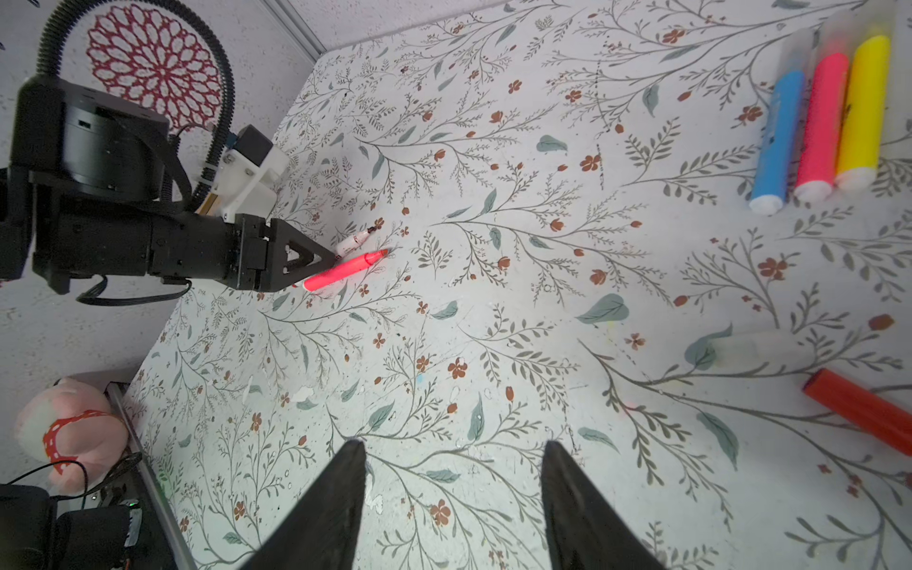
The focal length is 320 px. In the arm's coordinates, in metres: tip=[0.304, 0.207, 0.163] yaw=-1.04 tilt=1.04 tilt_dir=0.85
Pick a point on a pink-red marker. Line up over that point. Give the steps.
Pink-red marker: pixel (362, 262)
Where the gripper would land: (558, 457)
Gap right in the picture ≈ -0.180 m
Gap up in the picture ≈ 0.183 m
Picture right, in the arm's axes = (cos(yaw), sin(yaw)) = (cos(-1.04), sin(-1.04)) = (0.506, -0.862)
Picture up, in the arm's axes = (-sin(yaw), cos(yaw)) = (0.862, 0.506)
Move = gap right × picture right + gap up × picture up = -0.180 × (0.506, -0.862) + 0.183 × (0.862, 0.506) = (0.067, 0.248) m
Goal = tip + move = (0.304, 0.207) + (0.067, 0.248) = (0.371, 0.455) m
Distance to move = √(0.067² + 0.248²) = 0.257 m
Lined up before moving (within 0.02 m)? 0.257 ≥ 0.02, so no
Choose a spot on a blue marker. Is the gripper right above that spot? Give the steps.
Blue marker: pixel (771, 181)
Where the gripper would land: (558, 457)
Gap right in the picture ≈ 0.157 m
Gap up in the picture ≈ 0.140 m
Picture right, in the arm's axes = (cos(yaw), sin(yaw)) = (cos(-1.04), sin(-1.04)) = (0.506, -0.862)
Picture up, in the arm's axes = (-sin(yaw), cos(yaw)) = (0.862, 0.506)
Move = gap right × picture right + gap up × picture up = 0.157 × (0.506, -0.862) + 0.140 × (0.862, 0.506) = (0.200, -0.064) m
Goal = tip + move = (0.304, 0.207) + (0.200, -0.064) = (0.504, 0.143) m
Distance to move = √(0.200² + (-0.064)²) = 0.210 m
Lined up (within 0.02 m)? 0.210 ≥ 0.02, so no
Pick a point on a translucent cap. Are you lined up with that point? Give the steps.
Translucent cap: pixel (799, 42)
Where the gripper would land: (558, 457)
Gap right in the picture ≈ 0.216 m
Gap up in the picture ≈ 0.248 m
Picture right, in the arm's axes = (cos(yaw), sin(yaw)) = (cos(-1.04), sin(-1.04)) = (0.506, -0.862)
Picture up, in the arm's axes = (-sin(yaw), cos(yaw)) = (0.862, 0.506)
Move = gap right × picture right + gap up × picture up = 0.216 × (0.506, -0.862) + 0.248 × (0.862, 0.506) = (0.323, -0.061) m
Goal = tip + move = (0.304, 0.207) + (0.323, -0.061) = (0.627, 0.146) m
Distance to move = √(0.323² + (-0.061)²) = 0.329 m
Lined up (within 0.02 m)? 0.329 ≥ 0.02, so no
